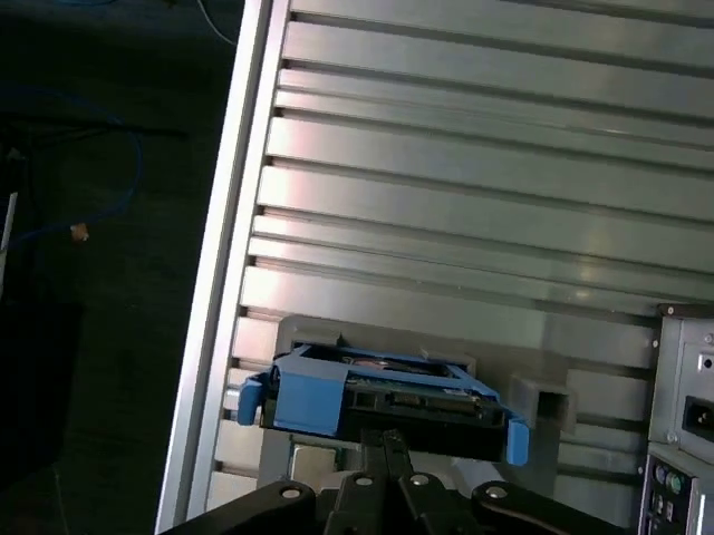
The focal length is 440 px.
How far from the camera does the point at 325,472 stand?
12.19 inches

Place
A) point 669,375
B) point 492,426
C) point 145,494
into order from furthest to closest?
point 145,494 > point 669,375 > point 492,426

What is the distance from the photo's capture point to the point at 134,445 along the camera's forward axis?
1118mm

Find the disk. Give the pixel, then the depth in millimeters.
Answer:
(379, 399), 182 millimeters

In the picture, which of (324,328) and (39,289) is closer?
(324,328)

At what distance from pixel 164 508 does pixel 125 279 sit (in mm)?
949

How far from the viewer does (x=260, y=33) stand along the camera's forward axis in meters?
0.352

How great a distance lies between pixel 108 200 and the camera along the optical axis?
1162mm

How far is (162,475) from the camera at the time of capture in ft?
3.643

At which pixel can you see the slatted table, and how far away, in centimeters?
(469, 166), 34.0 centimeters

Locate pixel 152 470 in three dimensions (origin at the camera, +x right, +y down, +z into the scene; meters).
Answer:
(-0.522, 0.506, 1.112)

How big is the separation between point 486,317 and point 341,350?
115 millimetres

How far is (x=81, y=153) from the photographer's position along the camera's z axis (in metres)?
1.171

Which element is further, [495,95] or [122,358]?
[122,358]

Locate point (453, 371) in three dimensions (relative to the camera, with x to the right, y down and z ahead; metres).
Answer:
(0.058, 0.060, 0.266)

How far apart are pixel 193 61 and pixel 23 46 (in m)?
0.469

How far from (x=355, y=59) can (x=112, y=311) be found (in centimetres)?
105.6

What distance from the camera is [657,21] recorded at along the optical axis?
340mm

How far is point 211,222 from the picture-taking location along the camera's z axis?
342 millimetres
